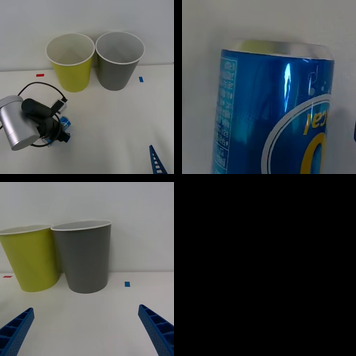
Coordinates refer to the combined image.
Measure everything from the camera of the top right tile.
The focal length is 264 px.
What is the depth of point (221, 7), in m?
0.15
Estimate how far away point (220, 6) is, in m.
0.15
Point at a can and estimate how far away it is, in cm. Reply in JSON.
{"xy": [275, 154], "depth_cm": 10.2}
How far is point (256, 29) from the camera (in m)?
0.15
